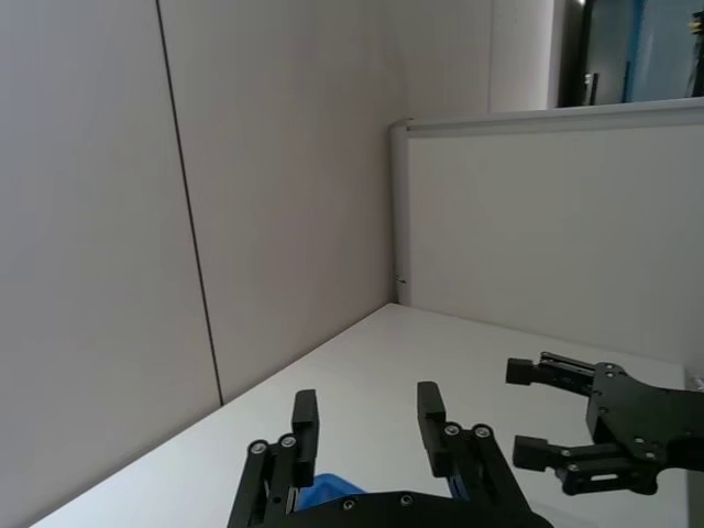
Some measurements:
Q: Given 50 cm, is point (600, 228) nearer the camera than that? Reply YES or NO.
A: NO
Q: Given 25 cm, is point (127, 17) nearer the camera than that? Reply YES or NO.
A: NO
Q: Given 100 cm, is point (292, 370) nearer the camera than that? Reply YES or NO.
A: YES
